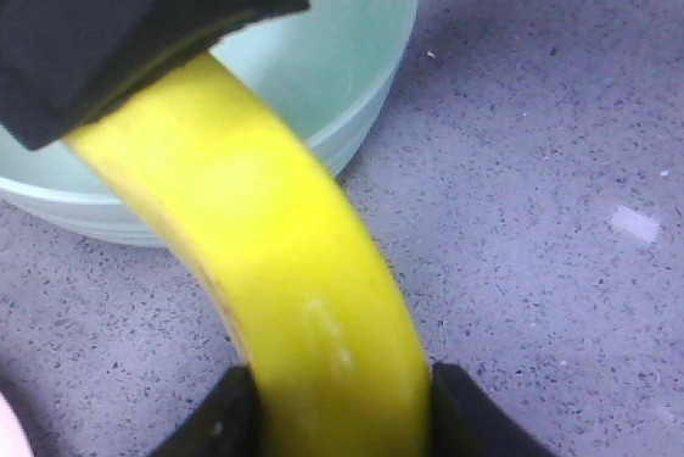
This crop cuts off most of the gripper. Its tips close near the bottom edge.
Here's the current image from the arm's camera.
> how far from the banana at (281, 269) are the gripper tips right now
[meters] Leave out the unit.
0.039
